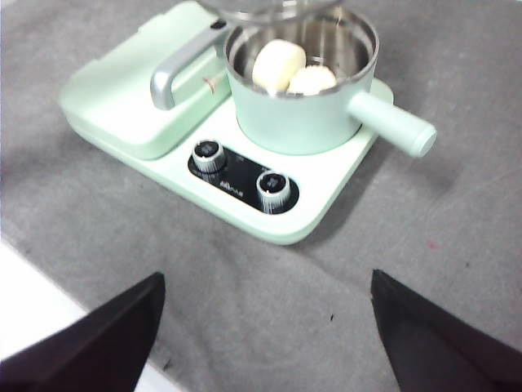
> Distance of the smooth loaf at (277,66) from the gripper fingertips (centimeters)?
The fingertips are 31.4 cm from the smooth loaf at (277,66).
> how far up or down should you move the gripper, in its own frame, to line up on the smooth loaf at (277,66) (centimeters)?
For the arm to point straight at the smooth loaf at (277,66), its up/down shift in the gripper frame is 5.8 cm up.
